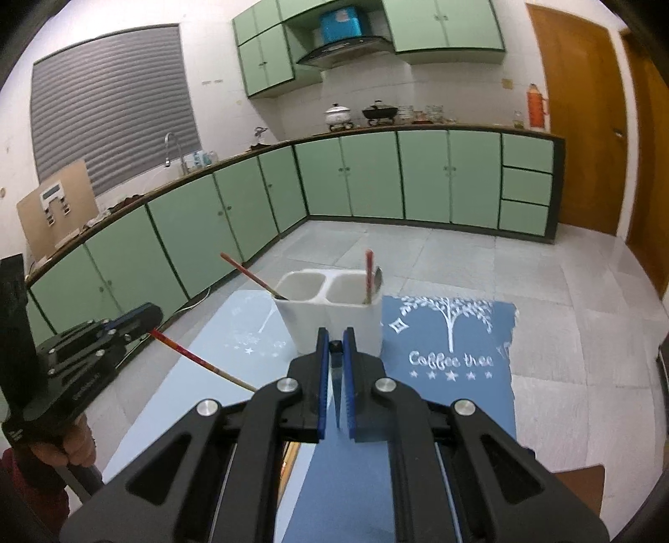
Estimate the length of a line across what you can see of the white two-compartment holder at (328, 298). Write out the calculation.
Actual size ≈ 13.9 cm
Edge pixels: (279, 310), (381, 313)
Size in the image = sqrt((381 - 279)^2 + (313 - 310)^2) = 102 px
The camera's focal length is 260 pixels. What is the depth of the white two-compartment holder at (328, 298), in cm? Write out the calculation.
Distance from the camera = focal length * actual size / size in the image = 260 * 13.9 / 102 = 35.4 cm
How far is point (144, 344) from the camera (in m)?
1.240
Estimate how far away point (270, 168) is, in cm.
187.8
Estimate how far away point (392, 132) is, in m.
1.568
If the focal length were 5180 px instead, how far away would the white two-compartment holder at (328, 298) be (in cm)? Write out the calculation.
Distance from the camera = focal length * actual size / size in the image = 5180 * 13.9 / 102 = 705.9 cm
